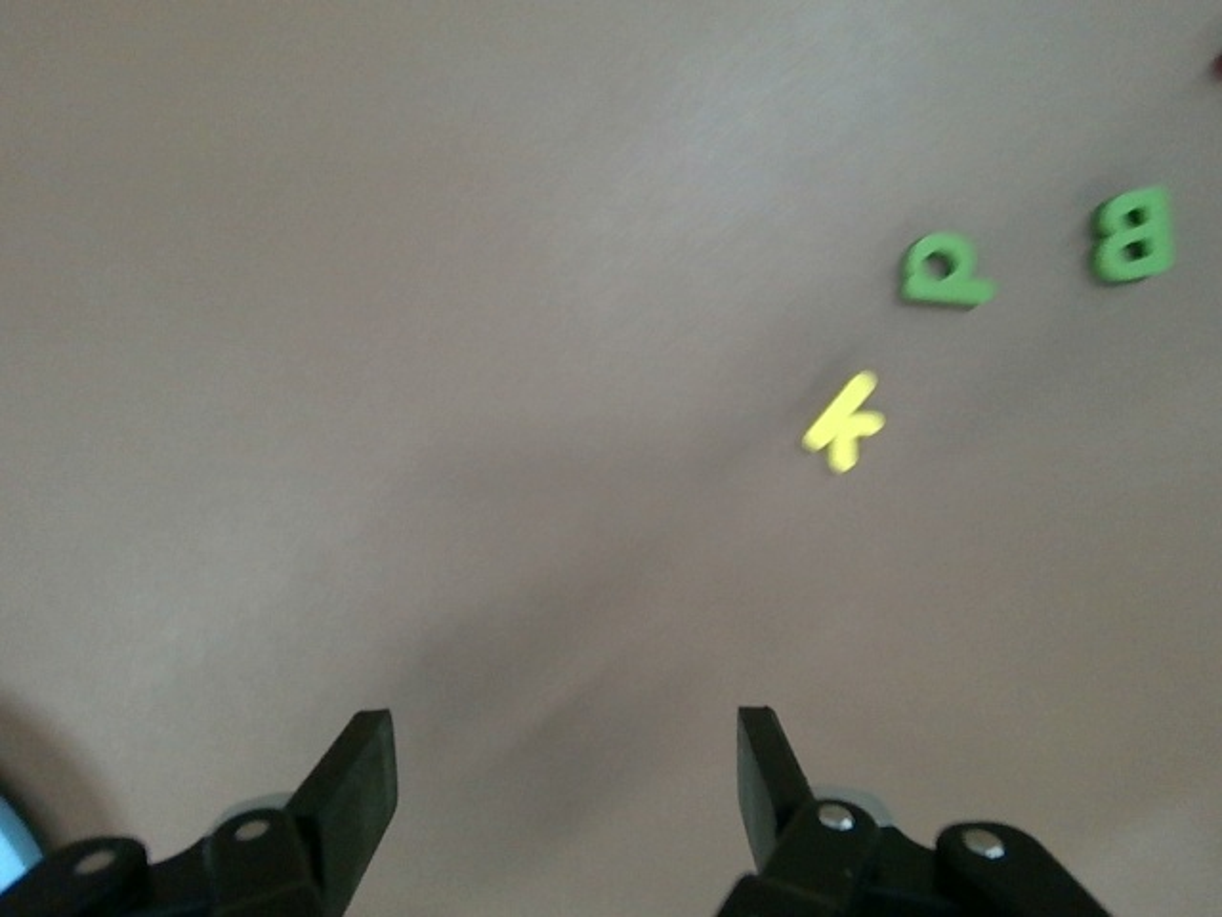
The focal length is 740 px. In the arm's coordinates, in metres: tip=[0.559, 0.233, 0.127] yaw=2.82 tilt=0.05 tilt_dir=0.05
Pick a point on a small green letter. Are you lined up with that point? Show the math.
Small green letter: pixel (1135, 249)
Where the gripper would land: (600, 566)
Offset right in the picture ≈ 0.202 m
Offset up in the picture ≈ 0.120 m
Picture right, in the arm's axes = (cos(yaw), sin(yaw)) = (cos(2.82), sin(2.82)) = (-0.949, 0.316)
Picture up, in the arm's axes = (-sin(yaw), cos(yaw)) = (-0.316, -0.949)
Move = offset right · picture right + offset up · picture up = 0.202 · (-0.949, 0.316) + 0.120 · (-0.316, -0.949) = (-0.230, -0.050) m
New position = tip + move = (0.559, 0.233) + (-0.230, -0.050) = (0.329, 0.183) m
Length of the move = √((-0.230)² + (-0.050)²) = 0.235 m
Lined up (within 0.02 m)? 0.235 ≥ 0.02, so no
